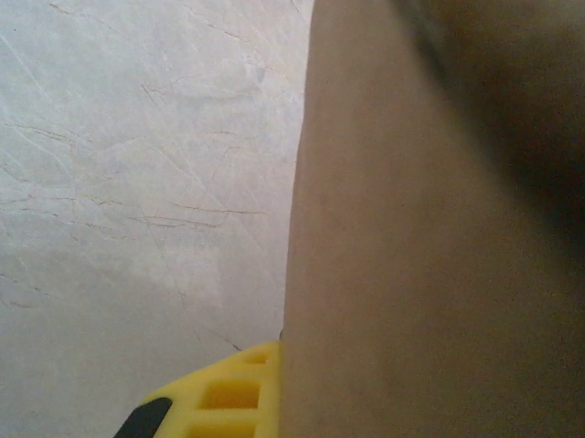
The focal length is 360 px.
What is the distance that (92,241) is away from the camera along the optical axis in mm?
112

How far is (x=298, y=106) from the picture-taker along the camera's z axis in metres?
0.206

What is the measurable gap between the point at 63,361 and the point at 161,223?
0.171 ft

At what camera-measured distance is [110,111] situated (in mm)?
124

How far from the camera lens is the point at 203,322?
0.134 m

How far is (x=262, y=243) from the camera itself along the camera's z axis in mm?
164

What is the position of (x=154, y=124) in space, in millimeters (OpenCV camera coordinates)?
(-50, -37, 136)

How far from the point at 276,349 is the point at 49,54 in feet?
0.378

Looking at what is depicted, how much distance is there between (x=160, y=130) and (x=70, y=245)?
0.178ft

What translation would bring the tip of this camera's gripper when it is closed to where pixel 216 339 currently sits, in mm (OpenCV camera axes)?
(-28, 11, 44)

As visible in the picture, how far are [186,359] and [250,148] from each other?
9.7 cm

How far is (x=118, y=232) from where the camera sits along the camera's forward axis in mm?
118

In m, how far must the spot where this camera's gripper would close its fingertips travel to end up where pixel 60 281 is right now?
0.070

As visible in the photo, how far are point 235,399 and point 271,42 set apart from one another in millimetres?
185

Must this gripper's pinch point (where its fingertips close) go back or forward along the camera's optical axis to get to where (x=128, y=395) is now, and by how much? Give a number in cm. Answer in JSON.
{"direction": "forward", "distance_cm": 1.8}

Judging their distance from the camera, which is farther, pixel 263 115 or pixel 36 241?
pixel 263 115

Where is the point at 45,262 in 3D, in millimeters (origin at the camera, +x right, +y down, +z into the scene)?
(-69, 12, 102)

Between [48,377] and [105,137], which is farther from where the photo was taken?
[105,137]

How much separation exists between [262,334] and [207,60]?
0.124m

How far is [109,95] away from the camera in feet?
0.411

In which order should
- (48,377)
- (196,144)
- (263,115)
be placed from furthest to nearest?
(263,115)
(196,144)
(48,377)

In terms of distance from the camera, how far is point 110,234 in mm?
116

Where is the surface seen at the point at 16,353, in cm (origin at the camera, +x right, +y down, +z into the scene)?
(-7.1, 3.5, 9.3)

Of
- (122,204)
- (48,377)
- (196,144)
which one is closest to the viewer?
(48,377)

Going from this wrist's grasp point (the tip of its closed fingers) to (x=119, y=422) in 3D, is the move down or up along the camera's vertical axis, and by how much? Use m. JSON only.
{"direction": "down", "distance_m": 0.026}

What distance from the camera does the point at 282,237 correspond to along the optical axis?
0.174 metres

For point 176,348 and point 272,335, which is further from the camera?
point 272,335
